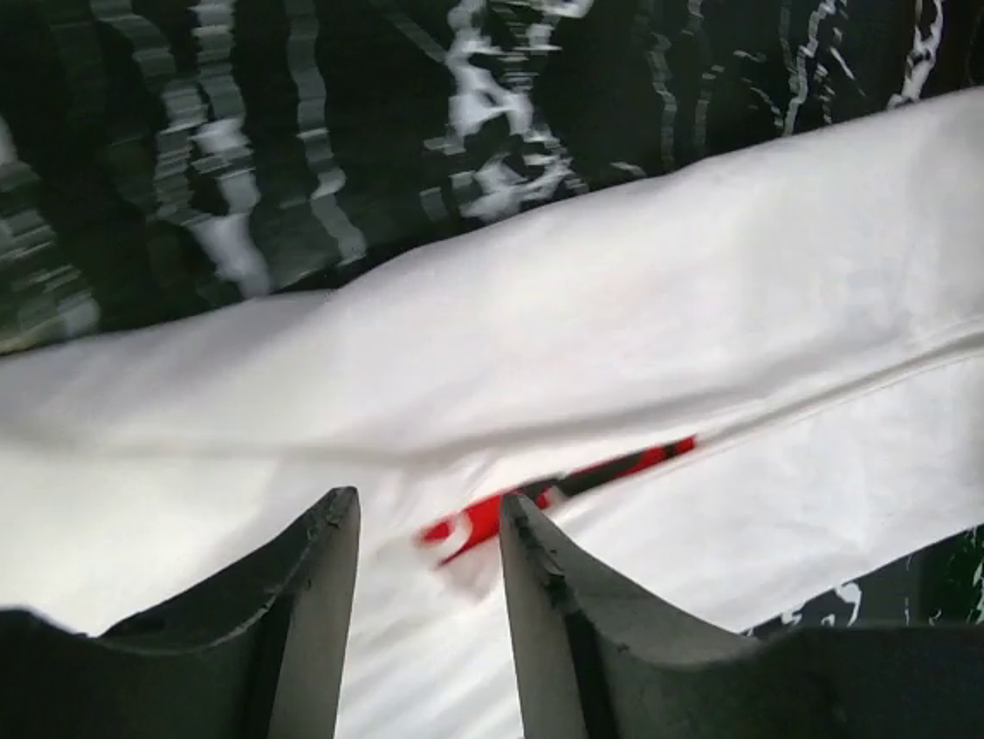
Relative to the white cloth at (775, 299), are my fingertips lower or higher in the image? lower
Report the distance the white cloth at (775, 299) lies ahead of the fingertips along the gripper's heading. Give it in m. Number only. 0.157
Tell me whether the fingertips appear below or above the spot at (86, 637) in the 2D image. above
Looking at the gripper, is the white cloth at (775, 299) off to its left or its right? right
